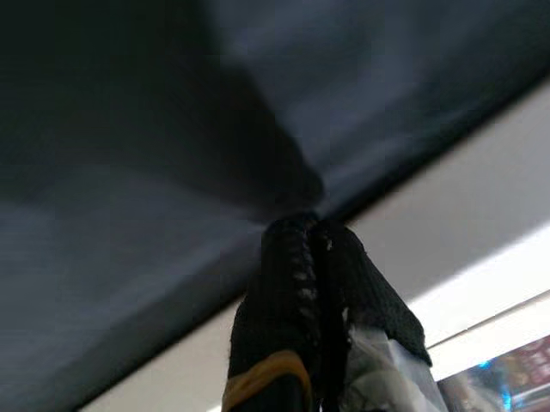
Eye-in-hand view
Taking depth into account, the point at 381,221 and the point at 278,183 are 4 centimeters apart.
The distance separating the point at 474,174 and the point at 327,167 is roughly 4 centimeters.
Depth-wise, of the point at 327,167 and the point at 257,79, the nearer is the point at 257,79.
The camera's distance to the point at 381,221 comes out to 11 centimeters.
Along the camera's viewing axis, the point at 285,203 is 11 centimeters out.
